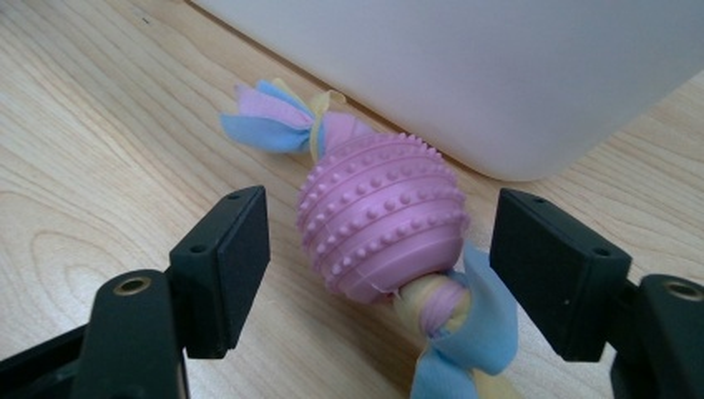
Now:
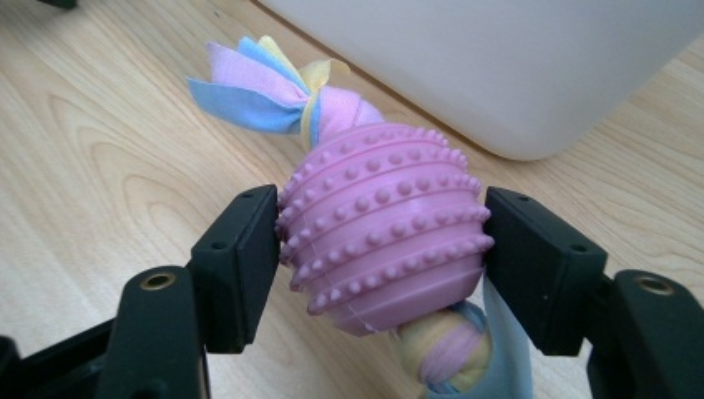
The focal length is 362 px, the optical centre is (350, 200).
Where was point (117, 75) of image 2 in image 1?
[19, 102]
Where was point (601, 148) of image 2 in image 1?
[601, 158]
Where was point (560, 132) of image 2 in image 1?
[564, 151]
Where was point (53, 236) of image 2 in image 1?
out of view
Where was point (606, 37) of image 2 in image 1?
[630, 40]
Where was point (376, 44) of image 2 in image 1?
[337, 51]
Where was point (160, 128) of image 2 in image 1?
[78, 168]
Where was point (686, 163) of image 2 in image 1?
[692, 169]
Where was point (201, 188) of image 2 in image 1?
[134, 242]
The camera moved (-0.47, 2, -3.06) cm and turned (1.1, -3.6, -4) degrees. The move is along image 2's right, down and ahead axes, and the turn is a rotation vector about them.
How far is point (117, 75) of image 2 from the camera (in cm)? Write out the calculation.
Match in image 1: (19, 102)
Lens distortion: small
With the camera's turn undone = (19, 102) rotated by (-1.1, 3.6, 4) degrees = (67, 94)
Disparity in x = 67 - 117 = -50 px
Pixels from centre = 67 - 350 = -283 px
Depth = (focal length · move right - pixels from centre · move ahead) / disparity = (362 · (-0.47) - (-283) · (-3.06)) / (-50) = (-170.14 - 865.98) / (-50) = -1036.12 / (-50) = 20.7 cm
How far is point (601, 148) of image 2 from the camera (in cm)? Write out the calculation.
Match in image 1: (601, 158)
Lens distortion: small
With the camera's turn undone = (601, 158) rotated by (-1.1, 3.6, 4) degrees = (638, 182)
Disparity in x = 638 - 601 = 37 px
Pixels from centre = 638 - 350 = 288 px
Depth = (focal length · move right - pixels from centre · move ahead) / disparity = (362 · (-0.47) - 288 · (-3.06)) / 37 = (-170.14 - (-881.28)) / 37 = 711.14 / 37 = 19.2 cm
